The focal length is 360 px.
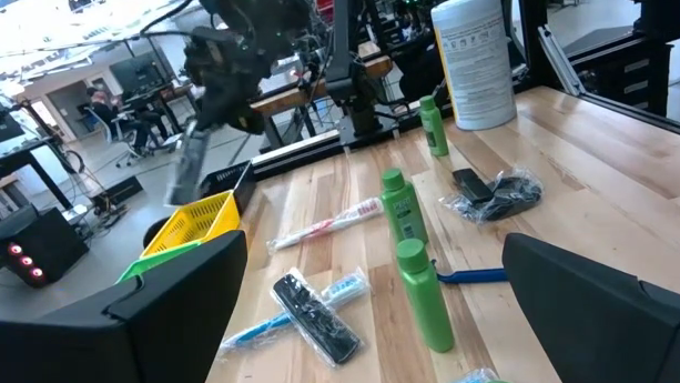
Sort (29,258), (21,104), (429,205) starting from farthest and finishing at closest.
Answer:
(21,104), (29,258), (429,205)

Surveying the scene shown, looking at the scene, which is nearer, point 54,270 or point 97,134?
point 54,270

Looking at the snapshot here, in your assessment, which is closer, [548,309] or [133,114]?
[548,309]

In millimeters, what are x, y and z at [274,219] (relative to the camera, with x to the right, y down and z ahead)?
(-112, 48, 621)

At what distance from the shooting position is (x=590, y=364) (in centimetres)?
7.5

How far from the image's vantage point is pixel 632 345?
6.5 cm

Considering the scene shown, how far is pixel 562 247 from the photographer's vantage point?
0.342 meters

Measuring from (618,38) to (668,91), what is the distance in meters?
0.148

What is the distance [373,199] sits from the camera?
53.7cm

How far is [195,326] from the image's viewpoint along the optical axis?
0.256 feet

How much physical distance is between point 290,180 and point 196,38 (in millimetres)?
352

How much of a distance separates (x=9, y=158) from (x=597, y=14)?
5964 millimetres

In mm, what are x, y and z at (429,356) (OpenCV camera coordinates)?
(74, 135, 291)

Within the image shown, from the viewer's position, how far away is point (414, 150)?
2.182 ft

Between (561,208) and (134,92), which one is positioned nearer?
(561,208)

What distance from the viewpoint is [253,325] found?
0.403 m

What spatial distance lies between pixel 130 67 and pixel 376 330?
5288 millimetres

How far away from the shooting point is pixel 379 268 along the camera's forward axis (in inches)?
16.24

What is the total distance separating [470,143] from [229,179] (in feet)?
1.637

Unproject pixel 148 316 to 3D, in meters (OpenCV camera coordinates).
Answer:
(-0.033, 0.022, 0.063)

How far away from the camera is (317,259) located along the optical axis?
0.472 m

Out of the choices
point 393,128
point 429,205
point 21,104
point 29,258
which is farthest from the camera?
point 21,104

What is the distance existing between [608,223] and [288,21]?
49.9cm
